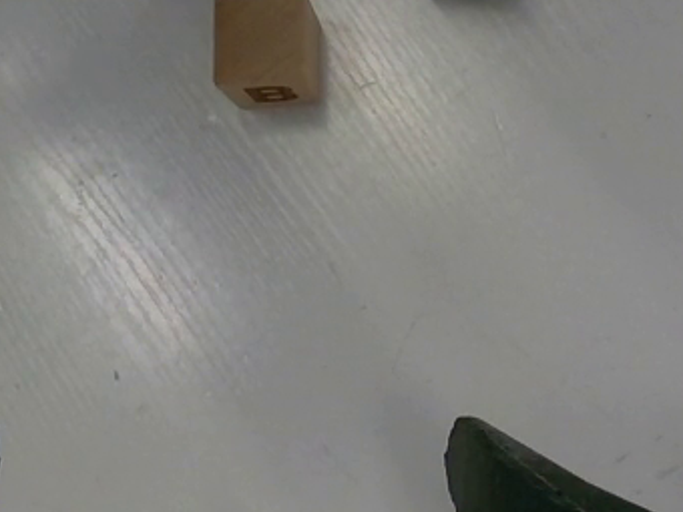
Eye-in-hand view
What distance is the surface at 242,15 from the camera at?
1. 62.2cm 2. 26.0cm 3. 40.2cm

2.

Estimate the camera's range to the surface at 23,35.
1. 30.2cm 2. 8.9cm 3. 16.4cm

1.

Tell me the distance from the camera to the surface at 139,328.
1. 57.9cm 2. 82.6cm 3. 40.6cm 4. 28.4cm

4.

What's the depth to the surface at 59,318?
1. 3.3cm 2. 14.0cm 3. 29.0cm 4. 6.8cm

3.

Need depth of the surface at 356,249 from the camera.
1. 27.6cm 2. 56.9cm 3. 241.9cm 4. 117.3cm

1.

